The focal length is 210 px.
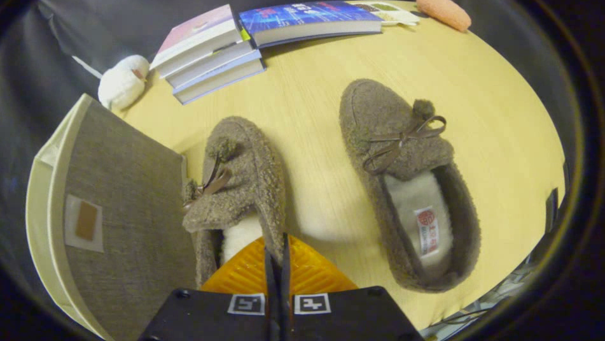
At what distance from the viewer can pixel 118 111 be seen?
388 millimetres

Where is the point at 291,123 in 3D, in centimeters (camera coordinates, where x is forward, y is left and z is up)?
(28.1, 1.5, 7.3)

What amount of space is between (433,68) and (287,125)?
11.99 inches

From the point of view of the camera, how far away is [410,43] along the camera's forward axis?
32.1cm

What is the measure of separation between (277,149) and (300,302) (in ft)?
0.73

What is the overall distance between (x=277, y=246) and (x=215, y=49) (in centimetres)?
34.7

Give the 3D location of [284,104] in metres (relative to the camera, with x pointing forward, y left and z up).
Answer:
(0.296, 0.026, 0.113)

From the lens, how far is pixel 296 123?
0.28 metres

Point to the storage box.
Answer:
[38,203]

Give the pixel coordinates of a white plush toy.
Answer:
(122, 82)

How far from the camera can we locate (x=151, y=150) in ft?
0.65

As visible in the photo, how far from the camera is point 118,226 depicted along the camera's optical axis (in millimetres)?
115

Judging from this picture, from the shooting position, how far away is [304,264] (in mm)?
107

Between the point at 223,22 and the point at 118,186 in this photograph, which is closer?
the point at 118,186

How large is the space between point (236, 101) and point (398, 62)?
30.1cm

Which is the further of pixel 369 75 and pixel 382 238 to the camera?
pixel 369 75

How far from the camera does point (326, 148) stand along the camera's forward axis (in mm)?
259

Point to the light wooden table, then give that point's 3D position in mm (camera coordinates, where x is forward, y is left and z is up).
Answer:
(306,88), at (302, -9, 145)

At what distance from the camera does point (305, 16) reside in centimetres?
30.7
